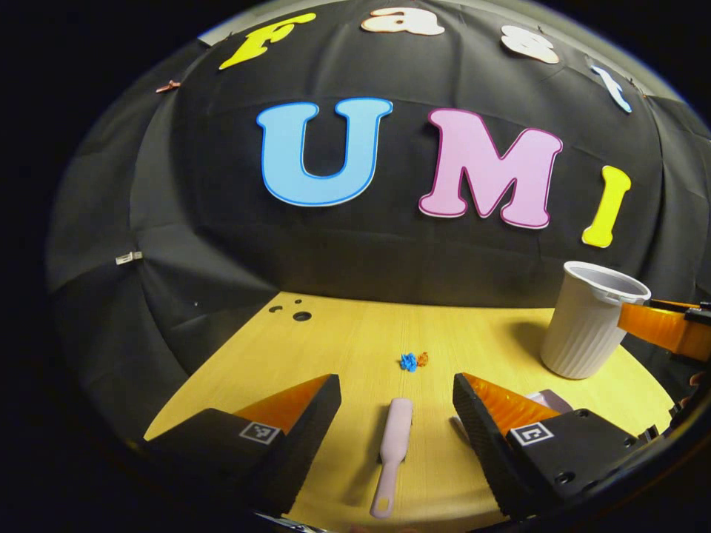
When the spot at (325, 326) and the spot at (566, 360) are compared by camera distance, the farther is the spot at (325, 326).
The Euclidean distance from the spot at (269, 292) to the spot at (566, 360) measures 87 cm.
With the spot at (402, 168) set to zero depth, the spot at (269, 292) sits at 26 cm.
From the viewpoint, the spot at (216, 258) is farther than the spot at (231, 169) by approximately 12 cm.
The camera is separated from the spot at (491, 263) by 57 cm.
